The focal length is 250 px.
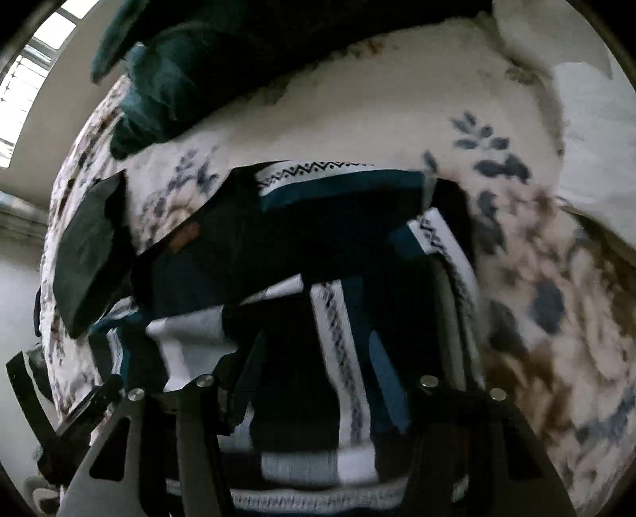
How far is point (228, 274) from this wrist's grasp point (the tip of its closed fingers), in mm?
85

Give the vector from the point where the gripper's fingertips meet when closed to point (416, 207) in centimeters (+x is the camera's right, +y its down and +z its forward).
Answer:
(6.2, -7.7, 1.7)

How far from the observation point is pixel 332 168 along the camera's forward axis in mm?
159

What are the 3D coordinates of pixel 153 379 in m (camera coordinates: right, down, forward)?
(-0.144, 0.095, 0.160)

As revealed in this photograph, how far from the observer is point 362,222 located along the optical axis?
0.493 ft

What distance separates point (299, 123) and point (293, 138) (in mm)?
20

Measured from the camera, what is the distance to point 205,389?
0.068 metres

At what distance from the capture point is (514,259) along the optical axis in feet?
0.454

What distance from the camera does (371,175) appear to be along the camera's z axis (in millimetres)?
154

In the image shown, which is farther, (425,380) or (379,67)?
(379,67)

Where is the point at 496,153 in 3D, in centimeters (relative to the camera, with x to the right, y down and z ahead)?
(15.6, -10.2, 15.4)

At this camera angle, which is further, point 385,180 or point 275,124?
point 275,124

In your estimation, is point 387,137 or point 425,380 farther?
point 387,137

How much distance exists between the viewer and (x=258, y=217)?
172mm

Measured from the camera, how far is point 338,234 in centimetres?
15.2

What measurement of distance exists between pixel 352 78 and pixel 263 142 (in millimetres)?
127

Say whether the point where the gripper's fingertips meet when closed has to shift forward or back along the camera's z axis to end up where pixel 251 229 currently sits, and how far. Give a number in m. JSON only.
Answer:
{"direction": "forward", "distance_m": 0.043}

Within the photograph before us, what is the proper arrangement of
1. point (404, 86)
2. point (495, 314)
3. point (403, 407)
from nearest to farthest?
point (403, 407), point (495, 314), point (404, 86)

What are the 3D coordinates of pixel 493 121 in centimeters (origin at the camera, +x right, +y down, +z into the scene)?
(17.2, -14.6, 16.0)

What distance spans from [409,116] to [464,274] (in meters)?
0.155

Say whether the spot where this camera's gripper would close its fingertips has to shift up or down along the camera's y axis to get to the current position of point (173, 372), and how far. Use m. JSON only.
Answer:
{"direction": "down", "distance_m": 0.047}

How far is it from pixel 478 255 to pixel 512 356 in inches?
3.12

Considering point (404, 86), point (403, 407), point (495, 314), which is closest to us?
point (403, 407)

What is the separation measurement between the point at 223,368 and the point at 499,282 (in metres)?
0.177

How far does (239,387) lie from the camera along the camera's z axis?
0.077m

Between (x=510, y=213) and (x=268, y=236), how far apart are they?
188mm

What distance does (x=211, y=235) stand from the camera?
0.605 ft
